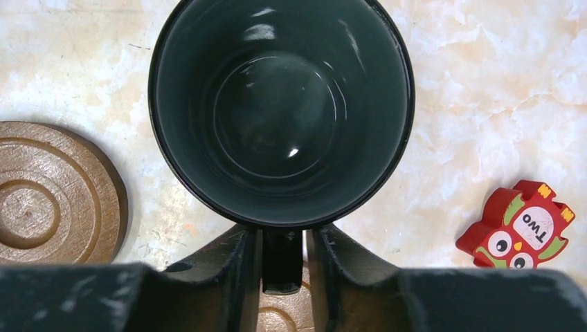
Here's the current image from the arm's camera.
Next: depth of the red owl block @ (522,228) minus depth of the dark green-grey mug @ (280,111). Round it.

0.07m

What is the distance between the camera and the coaster @ (280,315)? Round it.

0.20m

Along the viewing direction, how far away is the surface at (382,78)? Round it.

0.11m

the surface at (507,182) or the surface at (291,149) nearer to camera

The surface at (291,149)

Relative to the camera, is the surface at (202,18) nearer than the surface at (455,178)? Reply YES or NO.

YES

camera distance: the surface at (351,118) less than the surface at (391,220)? Reply YES or NO.

YES

